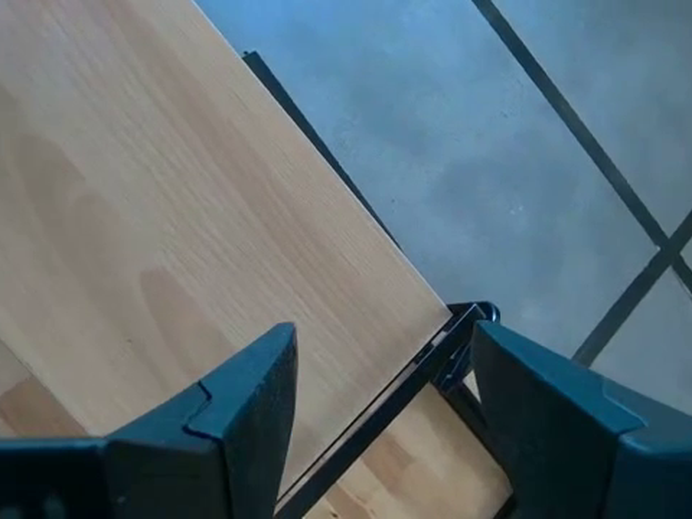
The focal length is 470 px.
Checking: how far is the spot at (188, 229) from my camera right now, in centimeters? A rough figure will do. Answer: 26 centimeters.
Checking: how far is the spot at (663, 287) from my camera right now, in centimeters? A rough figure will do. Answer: 171 centimeters.
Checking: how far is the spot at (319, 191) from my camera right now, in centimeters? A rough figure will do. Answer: 29 centimeters.
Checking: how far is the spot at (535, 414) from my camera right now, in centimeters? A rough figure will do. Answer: 8 centimeters.
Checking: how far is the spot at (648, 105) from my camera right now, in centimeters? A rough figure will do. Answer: 184 centimeters.
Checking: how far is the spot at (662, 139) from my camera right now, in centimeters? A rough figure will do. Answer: 183 centimeters.
